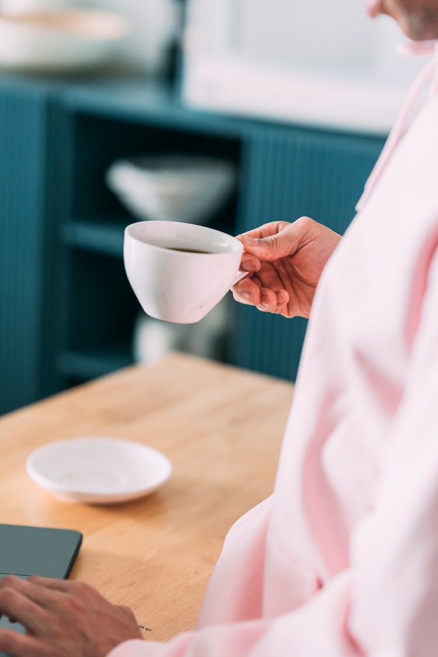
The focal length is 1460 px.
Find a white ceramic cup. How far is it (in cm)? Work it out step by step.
Pixel: (180, 269)
Endpoints: (123, 257), (246, 274)
Size in pixels = sqrt((246 - 123)**2 + (274 - 257)**2) = 124 px
Actual size ~ 10.7 cm
Distance = focal length * actual size / size in pixels = 1460 * 10.7 / 124 = 126.0 cm
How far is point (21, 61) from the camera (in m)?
2.460
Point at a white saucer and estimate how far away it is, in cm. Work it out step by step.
Pixel: (98, 469)
Endpoints: (25, 468), (171, 470)
Size in pixels = sqrt((171 - 25)**2 + (470 - 468)**2) = 146 px
Actual size ~ 14.6 cm
Distance = focal length * actual size / size in pixels = 1460 * 14.6 / 146 = 146.0 cm
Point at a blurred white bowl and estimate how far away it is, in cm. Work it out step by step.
Pixel: (172, 187)
Endpoints: (107, 184), (232, 188)
Size in pixels = sqrt((232 - 107)**2 + (188 - 184)**2) = 125 px
Actual size ~ 20.3 cm
Distance = focal length * actual size / size in pixels = 1460 * 20.3 / 125 = 237.1 cm
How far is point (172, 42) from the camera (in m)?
2.688
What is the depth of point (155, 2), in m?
2.740
